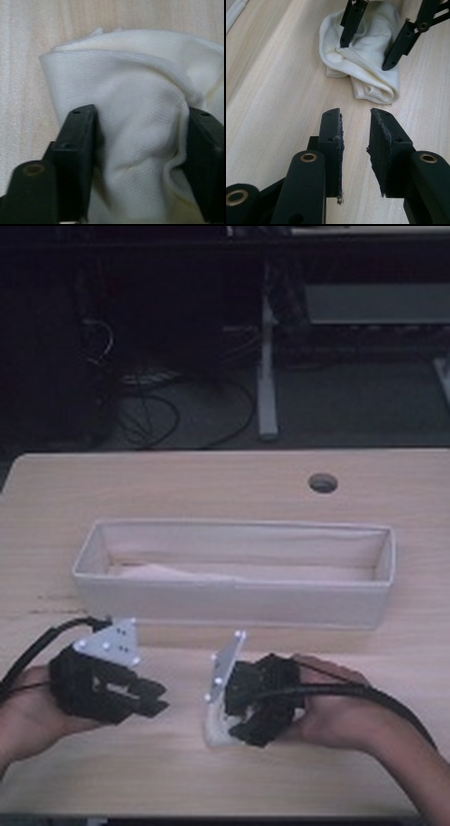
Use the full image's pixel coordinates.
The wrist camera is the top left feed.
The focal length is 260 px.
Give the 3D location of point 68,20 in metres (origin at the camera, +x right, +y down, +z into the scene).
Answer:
(-0.019, -0.041, 0.116)

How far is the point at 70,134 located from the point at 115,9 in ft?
0.23

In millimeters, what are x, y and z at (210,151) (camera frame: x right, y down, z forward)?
(27, 11, 71)

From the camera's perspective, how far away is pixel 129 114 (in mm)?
86

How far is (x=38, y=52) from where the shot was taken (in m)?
0.11

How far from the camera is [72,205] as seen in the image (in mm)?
71

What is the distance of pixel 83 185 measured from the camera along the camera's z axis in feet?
0.24

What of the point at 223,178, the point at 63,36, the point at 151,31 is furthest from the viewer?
the point at 63,36

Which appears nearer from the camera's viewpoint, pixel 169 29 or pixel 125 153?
pixel 125 153

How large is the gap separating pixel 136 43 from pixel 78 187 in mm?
53

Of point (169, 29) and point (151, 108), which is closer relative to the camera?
point (151, 108)

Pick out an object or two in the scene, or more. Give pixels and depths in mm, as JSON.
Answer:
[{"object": "crumpled white cloth", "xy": [158, 144], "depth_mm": 83}]

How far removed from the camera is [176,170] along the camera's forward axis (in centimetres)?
8.9

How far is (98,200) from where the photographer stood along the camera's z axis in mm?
86

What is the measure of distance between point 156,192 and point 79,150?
1.22 inches

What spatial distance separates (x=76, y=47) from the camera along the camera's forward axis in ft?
0.30

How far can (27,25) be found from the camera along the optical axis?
0.11 meters
